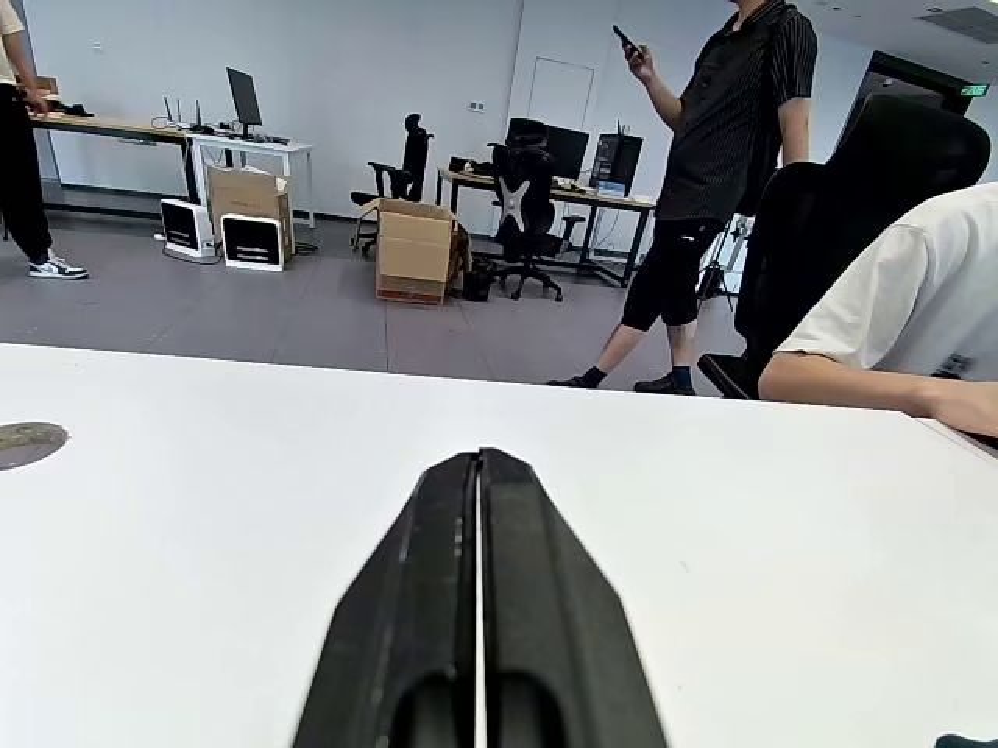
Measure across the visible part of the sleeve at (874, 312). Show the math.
Physical size ≈ 10.5 cm
Edge pixels: (837, 280), (899, 334)
Apparent size = √((899 − 837)² + (334 − 280)²) = 82 px
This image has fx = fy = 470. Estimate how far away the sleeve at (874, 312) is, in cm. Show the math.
Distance = focal length × physical size / apparent size = 470 × 10.5 / 82 = 60.2 cm
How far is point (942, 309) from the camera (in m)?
0.60
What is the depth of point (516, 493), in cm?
7.5
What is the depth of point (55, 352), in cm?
34.9
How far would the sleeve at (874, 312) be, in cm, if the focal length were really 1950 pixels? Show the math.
Distance = focal length × physical size / apparent size = 1950 × 10.5 / 82 = 249.7 cm
